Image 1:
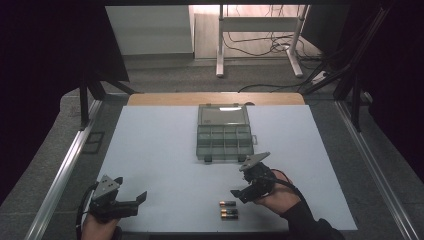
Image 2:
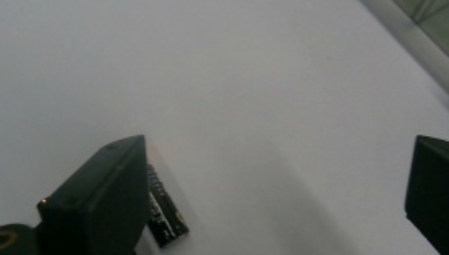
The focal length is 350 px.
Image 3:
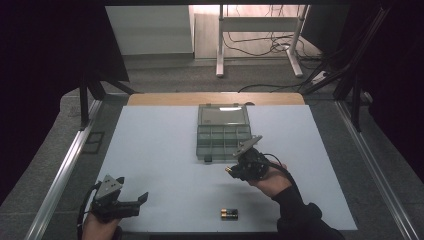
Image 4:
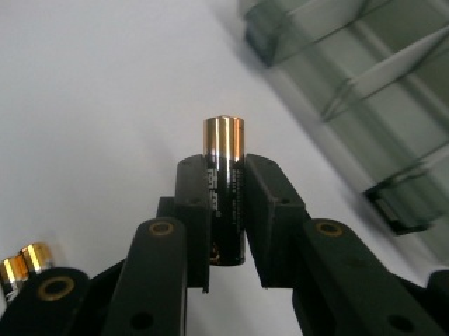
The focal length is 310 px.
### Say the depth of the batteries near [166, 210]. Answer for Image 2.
0.156 metres

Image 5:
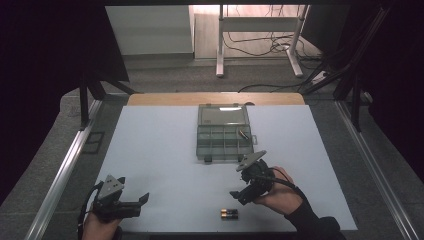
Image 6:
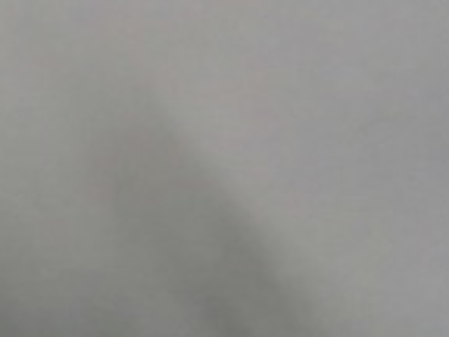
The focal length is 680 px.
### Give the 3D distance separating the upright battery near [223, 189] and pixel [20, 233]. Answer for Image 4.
0.139 metres

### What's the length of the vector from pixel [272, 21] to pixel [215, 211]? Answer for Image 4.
0.119 metres

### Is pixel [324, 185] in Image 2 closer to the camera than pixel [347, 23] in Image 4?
Yes

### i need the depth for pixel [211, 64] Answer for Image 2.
0.183 metres

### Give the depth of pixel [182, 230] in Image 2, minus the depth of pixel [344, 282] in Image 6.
-0.025 metres

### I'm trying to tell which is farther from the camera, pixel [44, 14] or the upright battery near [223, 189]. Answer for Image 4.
Pixel [44, 14]

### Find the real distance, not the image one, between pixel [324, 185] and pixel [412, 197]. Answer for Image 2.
0.064 metres

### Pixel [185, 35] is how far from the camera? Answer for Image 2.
0.190 metres

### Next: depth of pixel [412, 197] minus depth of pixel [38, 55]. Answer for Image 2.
-0.101 metres

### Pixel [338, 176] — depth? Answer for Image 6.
0.182 metres

